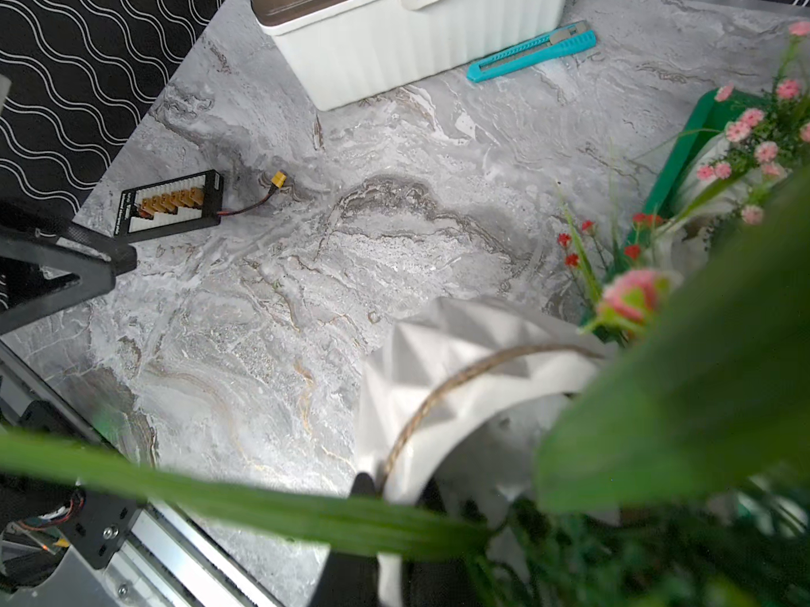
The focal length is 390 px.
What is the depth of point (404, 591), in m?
0.065
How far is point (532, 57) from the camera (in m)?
0.452
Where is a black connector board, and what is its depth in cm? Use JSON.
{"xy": [176, 205], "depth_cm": 48.0}
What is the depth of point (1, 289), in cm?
21.4
